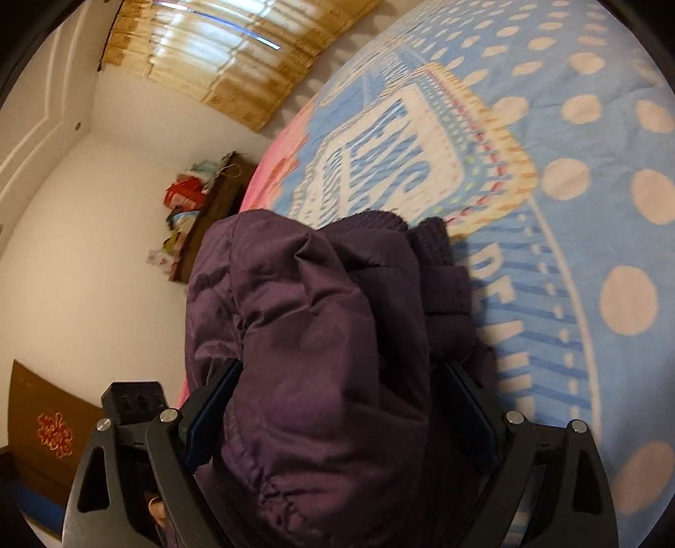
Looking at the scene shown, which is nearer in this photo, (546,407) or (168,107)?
(546,407)

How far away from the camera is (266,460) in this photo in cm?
6.7

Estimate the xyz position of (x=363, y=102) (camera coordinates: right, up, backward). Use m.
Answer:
(0.042, 0.317, -0.361)

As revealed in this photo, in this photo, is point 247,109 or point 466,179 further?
point 247,109

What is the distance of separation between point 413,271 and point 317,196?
0.267 m

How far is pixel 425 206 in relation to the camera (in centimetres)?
17.2

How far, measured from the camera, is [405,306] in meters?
0.098

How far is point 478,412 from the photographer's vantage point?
0.233ft

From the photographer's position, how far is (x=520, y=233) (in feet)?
0.353

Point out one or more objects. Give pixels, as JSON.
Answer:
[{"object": "ribbed knit cuff", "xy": [430, 238]}, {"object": "jacket", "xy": [312, 337]}]

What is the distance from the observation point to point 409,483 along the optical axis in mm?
65

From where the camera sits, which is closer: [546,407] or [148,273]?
[546,407]

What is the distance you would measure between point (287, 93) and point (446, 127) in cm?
185.4

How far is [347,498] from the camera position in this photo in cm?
5.6

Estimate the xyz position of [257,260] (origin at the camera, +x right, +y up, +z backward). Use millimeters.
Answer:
(-35, 11, -106)

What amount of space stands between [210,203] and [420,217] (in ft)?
6.169

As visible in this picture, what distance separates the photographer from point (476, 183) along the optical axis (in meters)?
0.140
